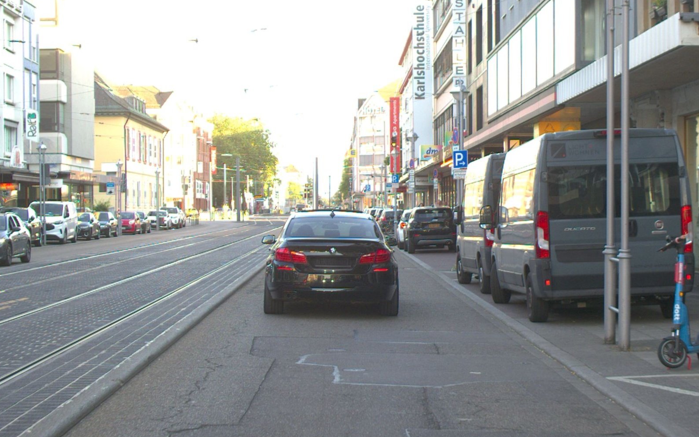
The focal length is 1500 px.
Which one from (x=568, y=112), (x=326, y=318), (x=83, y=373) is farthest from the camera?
(x=568, y=112)

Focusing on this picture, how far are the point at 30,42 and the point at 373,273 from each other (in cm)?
6318

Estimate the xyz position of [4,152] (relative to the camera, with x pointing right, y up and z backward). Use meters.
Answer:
(-16.92, 3.20, -73.64)

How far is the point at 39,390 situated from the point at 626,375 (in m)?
5.52

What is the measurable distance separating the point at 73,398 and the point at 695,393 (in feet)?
17.1

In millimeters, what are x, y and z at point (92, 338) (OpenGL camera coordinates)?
(-2885, -1331, -16873)

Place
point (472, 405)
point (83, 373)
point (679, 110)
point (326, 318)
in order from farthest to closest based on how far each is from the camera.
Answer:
1. point (679, 110)
2. point (326, 318)
3. point (83, 373)
4. point (472, 405)

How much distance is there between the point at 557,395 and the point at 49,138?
69576mm

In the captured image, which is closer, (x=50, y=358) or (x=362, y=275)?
(x=50, y=358)

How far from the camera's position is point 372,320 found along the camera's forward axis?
20830 mm

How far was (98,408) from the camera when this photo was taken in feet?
35.4

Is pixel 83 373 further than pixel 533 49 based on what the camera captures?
No

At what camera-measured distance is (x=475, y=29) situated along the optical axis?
72018 mm

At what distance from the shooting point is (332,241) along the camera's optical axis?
65.8 feet

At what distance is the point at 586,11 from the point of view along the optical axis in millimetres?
35242

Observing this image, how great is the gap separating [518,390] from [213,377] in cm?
277

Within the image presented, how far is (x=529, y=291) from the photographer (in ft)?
70.7

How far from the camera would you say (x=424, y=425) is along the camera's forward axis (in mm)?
10901

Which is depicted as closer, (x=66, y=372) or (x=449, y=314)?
(x=66, y=372)

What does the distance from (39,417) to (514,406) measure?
12.9ft

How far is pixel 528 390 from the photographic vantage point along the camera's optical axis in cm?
1333

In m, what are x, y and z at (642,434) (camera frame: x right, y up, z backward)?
(2.11, -1.54, -10.82)

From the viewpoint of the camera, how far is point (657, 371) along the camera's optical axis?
14357 mm
